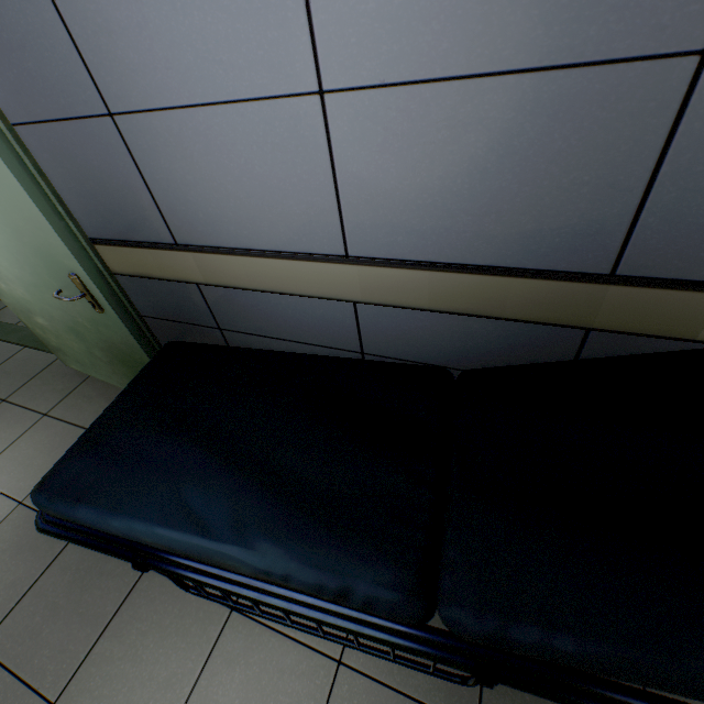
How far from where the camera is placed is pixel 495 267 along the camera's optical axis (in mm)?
1107

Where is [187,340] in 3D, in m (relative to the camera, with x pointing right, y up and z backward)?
(-0.98, 0.07, -2.09)

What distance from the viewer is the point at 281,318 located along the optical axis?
5.41 ft

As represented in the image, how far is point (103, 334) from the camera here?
1.98 m

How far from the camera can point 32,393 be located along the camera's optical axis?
2.70 m

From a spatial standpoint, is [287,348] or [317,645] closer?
[317,645]

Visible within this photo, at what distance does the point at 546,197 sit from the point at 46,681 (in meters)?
2.50

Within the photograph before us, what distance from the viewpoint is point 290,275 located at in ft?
4.49

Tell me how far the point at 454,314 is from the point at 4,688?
90.7 inches

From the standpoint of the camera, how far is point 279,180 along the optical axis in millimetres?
1166

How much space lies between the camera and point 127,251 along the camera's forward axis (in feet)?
5.34

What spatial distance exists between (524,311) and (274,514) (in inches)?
37.7

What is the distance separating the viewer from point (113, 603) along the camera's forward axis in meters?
1.58

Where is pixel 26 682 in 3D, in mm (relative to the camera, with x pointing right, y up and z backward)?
(-1311, -1333, -1420)

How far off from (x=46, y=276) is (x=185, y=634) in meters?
1.79

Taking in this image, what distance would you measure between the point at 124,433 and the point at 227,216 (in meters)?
0.87

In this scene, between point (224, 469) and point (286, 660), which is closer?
point (224, 469)

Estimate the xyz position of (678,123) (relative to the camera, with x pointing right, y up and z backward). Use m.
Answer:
(0.69, 0.48, -0.75)

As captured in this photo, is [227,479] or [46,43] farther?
[46,43]

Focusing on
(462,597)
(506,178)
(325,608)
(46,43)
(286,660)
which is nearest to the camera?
(462,597)

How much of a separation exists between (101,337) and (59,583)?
4.06 feet

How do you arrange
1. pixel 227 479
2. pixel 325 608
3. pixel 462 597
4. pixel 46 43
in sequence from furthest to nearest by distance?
1. pixel 46 43
2. pixel 227 479
3. pixel 325 608
4. pixel 462 597

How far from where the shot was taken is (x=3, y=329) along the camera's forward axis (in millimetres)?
3395
